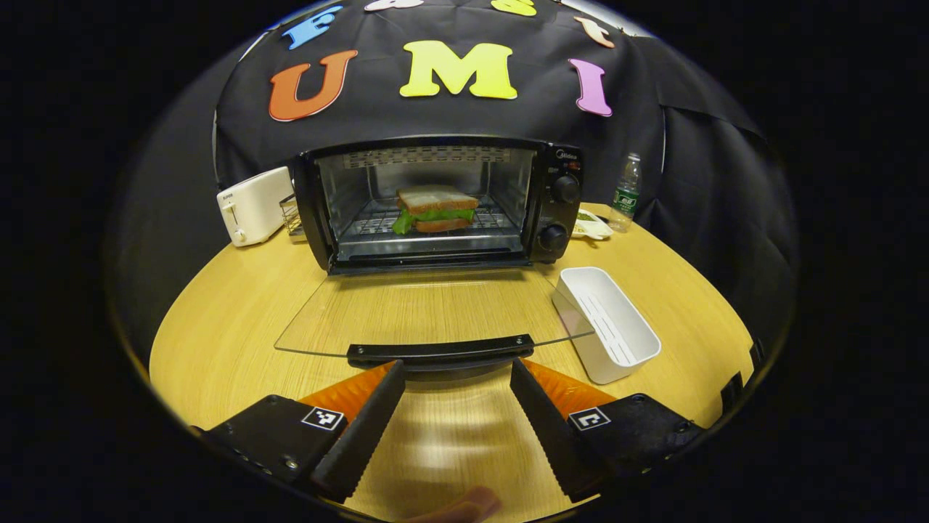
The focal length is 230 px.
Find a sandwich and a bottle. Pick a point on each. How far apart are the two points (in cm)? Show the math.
Sandwich: at (437, 208), depth ~ 29.7 cm
Bottle: at (627, 187), depth ~ 36.9 cm
Difference in the image plane ~ 39.5 cm
Depth difference = 36.9 - 29.7 = 7.2 cm
Distance = sqrt(difference in the image plane**2 + depth difference**2) = sqrt(39.5**2 + 7.2**2) = 40.2 cm
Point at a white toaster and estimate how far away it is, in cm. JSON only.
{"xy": [272, 184], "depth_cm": 36.5}
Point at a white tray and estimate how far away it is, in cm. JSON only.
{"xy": [591, 302], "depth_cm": 24.1}
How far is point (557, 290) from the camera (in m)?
0.25
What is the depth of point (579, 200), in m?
0.25
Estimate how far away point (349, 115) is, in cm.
44.5
